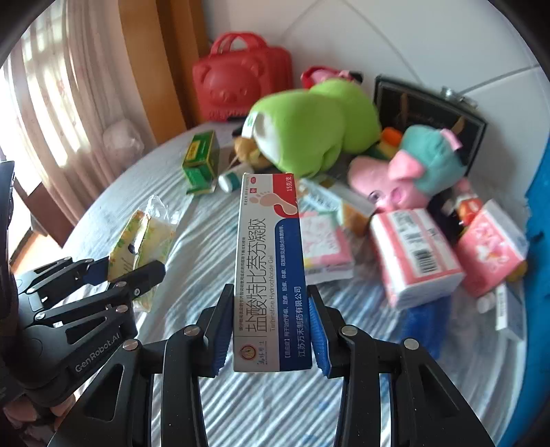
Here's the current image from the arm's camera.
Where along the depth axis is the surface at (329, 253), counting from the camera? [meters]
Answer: 0.215 meters
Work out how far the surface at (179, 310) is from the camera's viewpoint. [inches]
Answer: 9.1 inches
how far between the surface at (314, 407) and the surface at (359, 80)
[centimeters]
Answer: 48.6 centimeters
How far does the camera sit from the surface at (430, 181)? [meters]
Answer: 0.211 meters
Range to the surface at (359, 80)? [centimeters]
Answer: 28.9 centimeters
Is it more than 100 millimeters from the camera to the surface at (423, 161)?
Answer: yes
